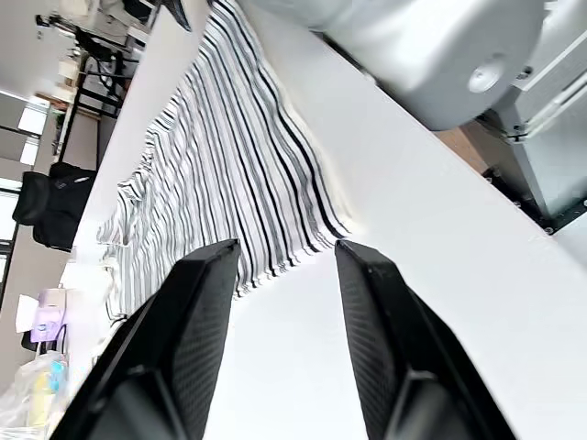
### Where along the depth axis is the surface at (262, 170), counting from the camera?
The surface at (262, 170) sits about 213 mm away.

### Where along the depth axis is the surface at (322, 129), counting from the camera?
The surface at (322, 129) sits about 181 mm away.

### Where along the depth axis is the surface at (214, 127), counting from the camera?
The surface at (214, 127) sits about 292 mm away.

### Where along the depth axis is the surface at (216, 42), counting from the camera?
The surface at (216, 42) sits about 324 mm away.

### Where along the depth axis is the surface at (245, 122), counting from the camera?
The surface at (245, 122) sits about 247 mm away.

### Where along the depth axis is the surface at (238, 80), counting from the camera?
The surface at (238, 80) sits about 273 mm away.

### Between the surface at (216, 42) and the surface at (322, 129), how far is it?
It comes to 237 mm.

